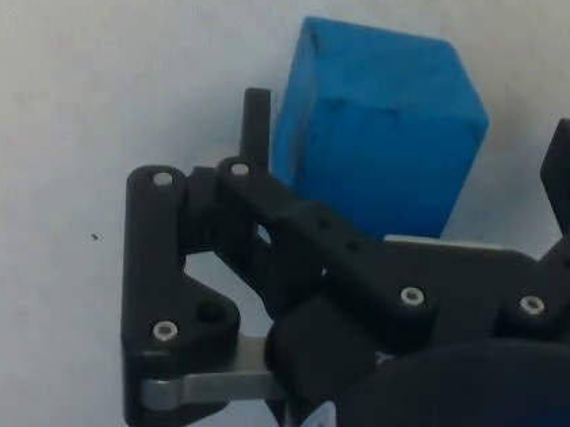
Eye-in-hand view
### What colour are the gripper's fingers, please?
Black

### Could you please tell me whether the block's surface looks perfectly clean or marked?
It looks marked, with some dark smudges along its edges.

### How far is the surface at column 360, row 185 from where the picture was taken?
Relative to the camera, the surface at column 360, row 185 sits at a depth of 23.2 cm.

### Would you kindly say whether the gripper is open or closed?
The gripper is open, with its fingers spread apart.

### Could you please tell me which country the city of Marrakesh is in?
Morocco

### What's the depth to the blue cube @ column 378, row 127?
The camera sees the blue cube @ column 378, row 127 at a depth of 22.1 cm.

